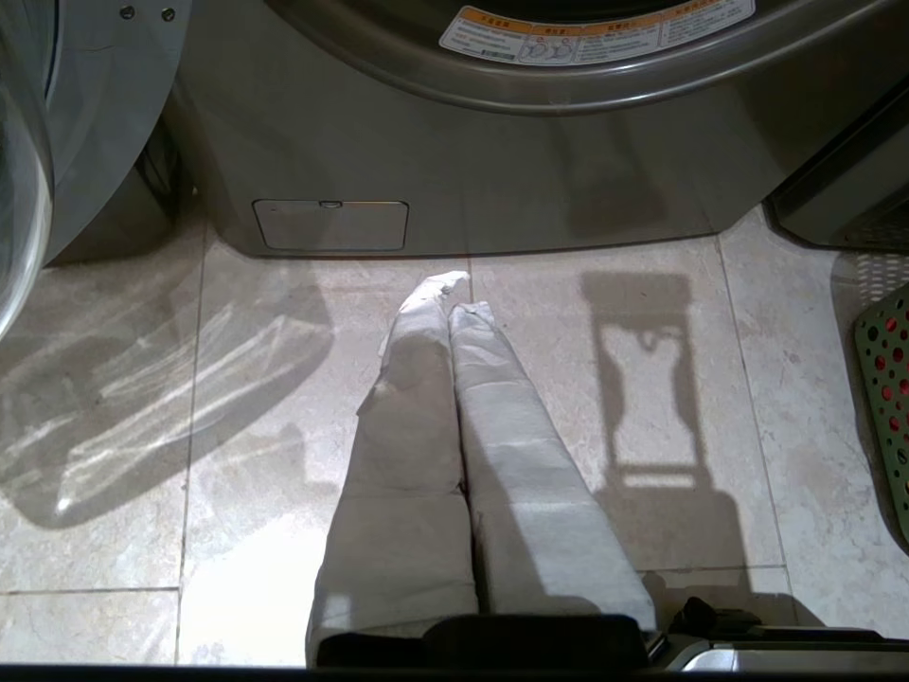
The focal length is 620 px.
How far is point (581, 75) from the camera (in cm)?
50.7
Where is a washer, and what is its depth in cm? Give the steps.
Location: (503, 161)
Endpoints: (173, 128), (845, 128)
Span in the image = 845 - 173 = 672 px
True span ≈ 62.6 cm
Depth = focal length × true span / span in the image = 620 × 62.6 / 672 = 57.8 cm
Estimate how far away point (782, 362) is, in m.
0.751
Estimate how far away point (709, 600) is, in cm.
66.7
